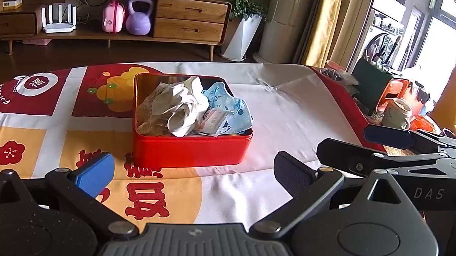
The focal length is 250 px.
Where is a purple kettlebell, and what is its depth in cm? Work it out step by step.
Pixel: (138, 22)
Edge pixels: (128, 14), (150, 17)
Span in the image = √((150 − 128)² + (17 − 14)²) = 22 px
Real span ≈ 15.0 cm
Depth = focal length × real span ÷ span in the image = 250 × 15.0 ÷ 22 = 170.5 cm
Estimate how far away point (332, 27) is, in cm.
158.5
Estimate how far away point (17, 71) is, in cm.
131.8
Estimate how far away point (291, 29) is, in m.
1.77
